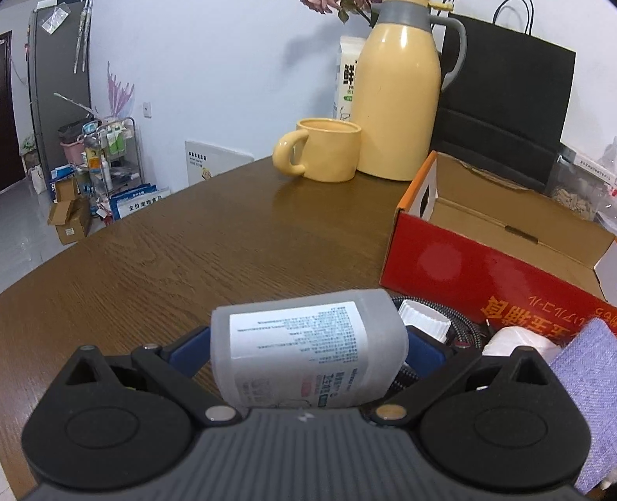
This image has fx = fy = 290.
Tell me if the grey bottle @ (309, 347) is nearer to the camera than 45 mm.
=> No.
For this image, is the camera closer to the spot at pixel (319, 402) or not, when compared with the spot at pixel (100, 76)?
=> Yes.
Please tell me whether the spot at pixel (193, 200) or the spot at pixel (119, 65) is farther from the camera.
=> The spot at pixel (119, 65).
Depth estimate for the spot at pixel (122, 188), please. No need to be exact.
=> 1390 mm.
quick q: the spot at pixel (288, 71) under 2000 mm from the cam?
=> Yes.
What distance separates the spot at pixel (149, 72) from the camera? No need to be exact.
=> 1055 mm.
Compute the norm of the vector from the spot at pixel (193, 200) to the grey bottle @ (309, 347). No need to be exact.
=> 287 mm.
